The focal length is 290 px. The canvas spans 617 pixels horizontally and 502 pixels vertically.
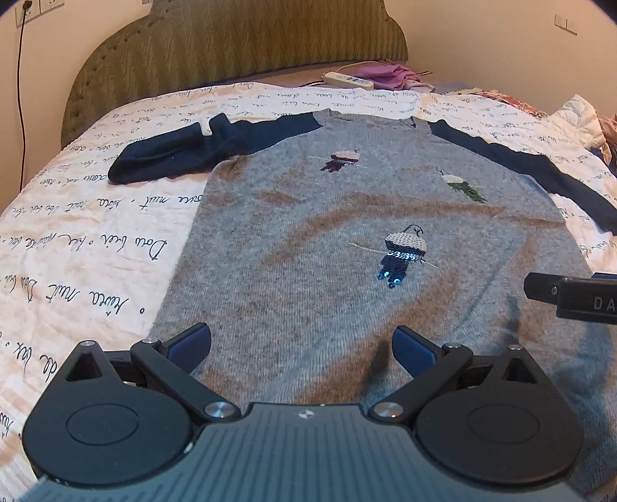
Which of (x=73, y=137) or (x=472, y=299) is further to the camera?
(x=73, y=137)

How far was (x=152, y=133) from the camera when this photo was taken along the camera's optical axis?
16.61 inches

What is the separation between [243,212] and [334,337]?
0.472 feet

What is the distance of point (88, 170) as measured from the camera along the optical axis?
33.7 centimetres

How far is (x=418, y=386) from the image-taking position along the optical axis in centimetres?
7.0

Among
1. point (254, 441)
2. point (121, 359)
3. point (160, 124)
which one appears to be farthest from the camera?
point (160, 124)

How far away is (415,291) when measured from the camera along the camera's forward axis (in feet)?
0.67

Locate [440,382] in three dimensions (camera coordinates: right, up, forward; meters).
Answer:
(0.039, -0.035, 0.071)

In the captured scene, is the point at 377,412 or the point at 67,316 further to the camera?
the point at 67,316

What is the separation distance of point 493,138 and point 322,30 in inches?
44.17

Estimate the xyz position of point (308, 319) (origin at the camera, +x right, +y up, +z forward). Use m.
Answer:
(0.002, -0.038, 0.188)

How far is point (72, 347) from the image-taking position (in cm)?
15.6

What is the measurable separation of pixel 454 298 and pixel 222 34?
3.692 feet

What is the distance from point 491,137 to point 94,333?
674mm

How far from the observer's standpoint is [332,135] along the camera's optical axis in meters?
0.39

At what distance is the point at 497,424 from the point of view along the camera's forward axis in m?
0.05

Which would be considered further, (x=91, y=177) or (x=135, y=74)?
(x=135, y=74)

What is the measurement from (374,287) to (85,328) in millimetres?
223

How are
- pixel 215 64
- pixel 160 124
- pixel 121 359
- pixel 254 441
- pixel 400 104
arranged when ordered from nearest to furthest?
pixel 254 441
pixel 121 359
pixel 160 124
pixel 400 104
pixel 215 64

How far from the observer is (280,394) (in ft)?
0.49

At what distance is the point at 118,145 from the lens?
39.8 cm

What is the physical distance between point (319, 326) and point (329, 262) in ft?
0.19

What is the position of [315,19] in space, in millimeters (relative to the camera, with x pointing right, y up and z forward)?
(52, 1143, 1005)
